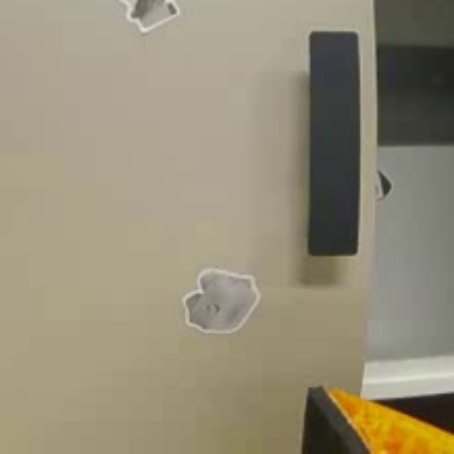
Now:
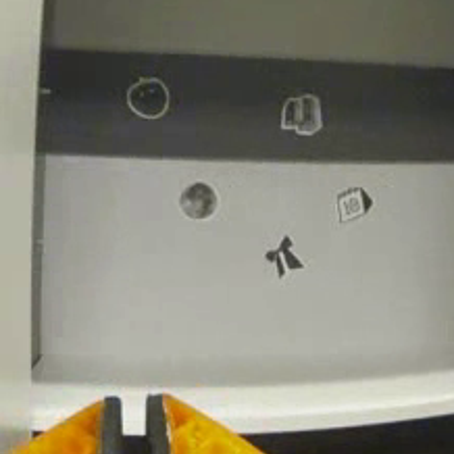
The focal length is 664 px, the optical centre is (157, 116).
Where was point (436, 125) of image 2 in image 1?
out of view
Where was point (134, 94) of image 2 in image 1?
hidden
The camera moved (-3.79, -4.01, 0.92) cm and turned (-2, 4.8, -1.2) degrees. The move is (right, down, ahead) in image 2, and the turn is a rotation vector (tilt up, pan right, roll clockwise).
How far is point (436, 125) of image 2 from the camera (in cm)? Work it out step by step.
In image 1: out of view, so can't triangulate
Estimated depth ≈ 64.4 cm
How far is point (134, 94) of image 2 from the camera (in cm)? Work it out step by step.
In image 1: hidden, so can't triangulate
Estimated depth ≈ 61.9 cm
